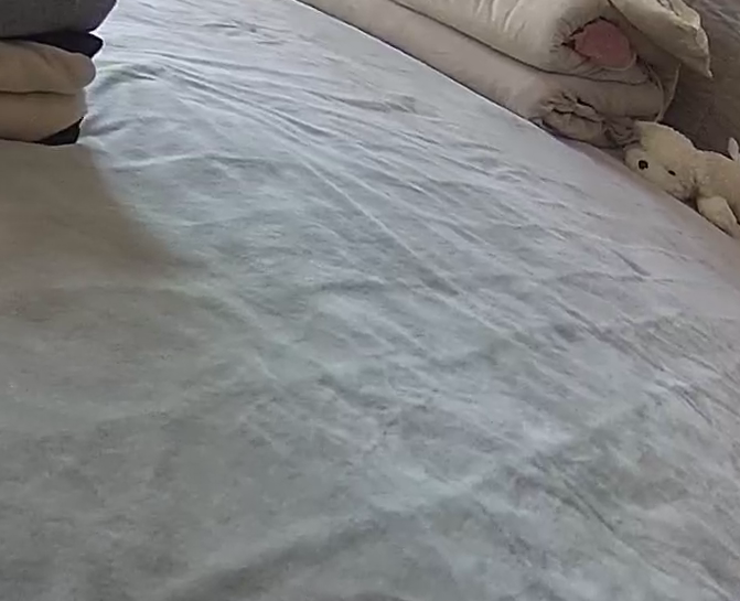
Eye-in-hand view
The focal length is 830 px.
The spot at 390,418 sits 29.1 centimetres from the camera.
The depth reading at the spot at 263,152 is 50.5 centimetres.
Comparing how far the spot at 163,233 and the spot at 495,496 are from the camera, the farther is the spot at 163,233.
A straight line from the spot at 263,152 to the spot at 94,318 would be 25.8 centimetres long.
